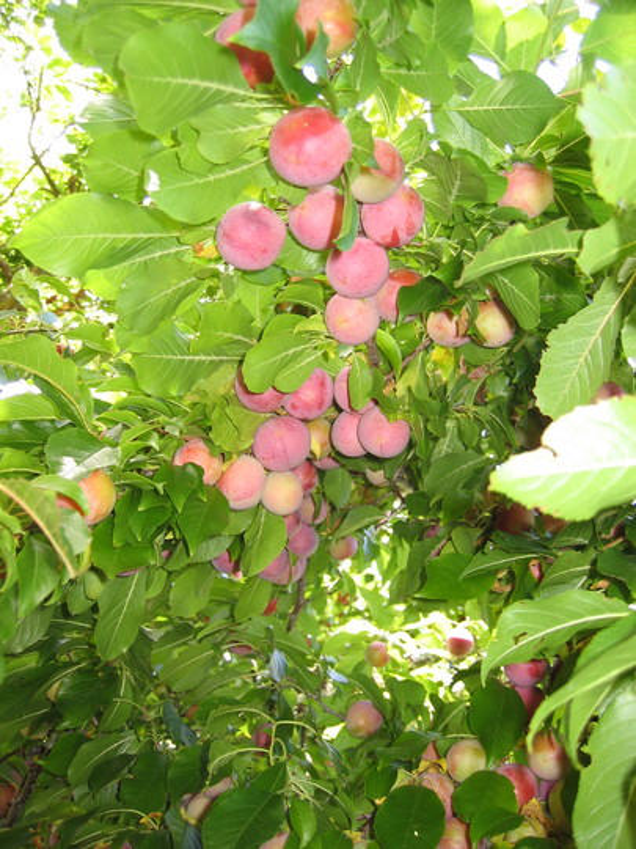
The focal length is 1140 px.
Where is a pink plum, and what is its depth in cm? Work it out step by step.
Pixel: (310, 147)
Endpoints: (270, 159), (347, 132)
Span in pixels = √((347 − 270)² + (159 − 132)²) = 82 px
Physical span ≈ 3.8 cm
Depth = focal length × physical span / span in pixels = 1140 × 3.8 / 82 = 52.8 cm
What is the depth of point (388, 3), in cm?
55.1
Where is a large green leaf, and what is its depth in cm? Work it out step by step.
Pixel: (96, 235)
Endpoints: (14, 239), (178, 233)
Span in pixels = √((178 − 14)² + (239 − 233)²) = 164 px
Physical span ≈ 8.9 cm
Depth = focal length × physical span / span in pixels = 1140 × 8.9 / 164 = 61.9 cm
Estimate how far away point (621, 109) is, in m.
0.413
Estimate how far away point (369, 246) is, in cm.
62.3
